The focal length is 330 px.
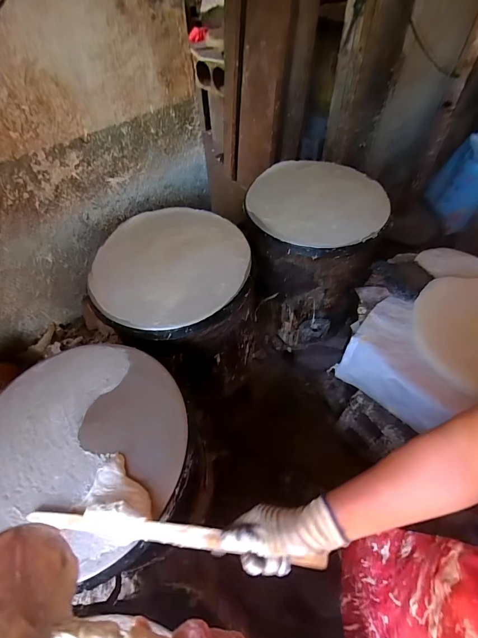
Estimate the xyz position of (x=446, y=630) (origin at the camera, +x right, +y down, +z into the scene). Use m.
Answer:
(0.203, 0.304, 0.319)

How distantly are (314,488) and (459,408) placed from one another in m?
0.61

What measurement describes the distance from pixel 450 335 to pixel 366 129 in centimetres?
110.6

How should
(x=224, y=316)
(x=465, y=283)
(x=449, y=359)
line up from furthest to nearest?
(x=465, y=283)
(x=449, y=359)
(x=224, y=316)

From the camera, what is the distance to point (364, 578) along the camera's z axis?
538 millimetres

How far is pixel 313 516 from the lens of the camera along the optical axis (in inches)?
15.28

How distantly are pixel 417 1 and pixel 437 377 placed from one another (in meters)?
1.56

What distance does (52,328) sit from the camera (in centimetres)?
105.9

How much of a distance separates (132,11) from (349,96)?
3.407 ft

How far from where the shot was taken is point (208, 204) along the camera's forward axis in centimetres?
111.6

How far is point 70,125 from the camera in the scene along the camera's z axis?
73.7cm

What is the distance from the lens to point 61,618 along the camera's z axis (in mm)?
280

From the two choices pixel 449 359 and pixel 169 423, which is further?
pixel 449 359

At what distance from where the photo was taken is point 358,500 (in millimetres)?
379

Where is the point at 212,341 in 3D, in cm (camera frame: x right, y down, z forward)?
(-6.2, 5.3, 75.7)

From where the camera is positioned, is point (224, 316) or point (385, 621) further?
point (224, 316)

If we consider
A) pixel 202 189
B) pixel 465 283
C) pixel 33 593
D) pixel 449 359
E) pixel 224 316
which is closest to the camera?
pixel 33 593

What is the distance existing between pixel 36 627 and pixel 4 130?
82.9 cm

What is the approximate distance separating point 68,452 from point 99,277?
0.37 m

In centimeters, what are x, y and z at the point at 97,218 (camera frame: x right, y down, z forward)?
(-39.9, -28.1, 91.8)

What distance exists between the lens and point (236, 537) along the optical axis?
41.7cm

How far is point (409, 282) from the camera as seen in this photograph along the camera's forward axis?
96.1cm

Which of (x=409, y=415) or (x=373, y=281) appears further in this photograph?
(x=373, y=281)
